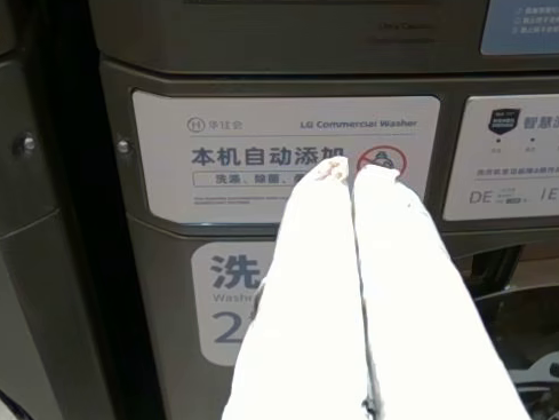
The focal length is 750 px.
Q1. Which has the lower depth value, point (234, 117) or point (36, 365)?
A. point (234, 117)
B. point (36, 365)
A1. A.

Q2. How far away from the viewer does point (544, 62) sit?
A. 0.118 meters
B. 0.233 meters
C. 0.060 meters
D. 0.460 meters
A2. D.

Q3. Checking: how far is point (66, 259) from my camera right now?
A. 0.603 meters
B. 1.302 meters
A3. A.

Q4. Which of point (448, 211) and point (536, 21) is the camera farther from?
A. point (536, 21)
B. point (448, 211)
A4. B.

Q5. how far between point (234, 117) and point (135, 102)
A. 0.093 meters
B. 0.134 meters
C. 0.064 meters
A5. C.

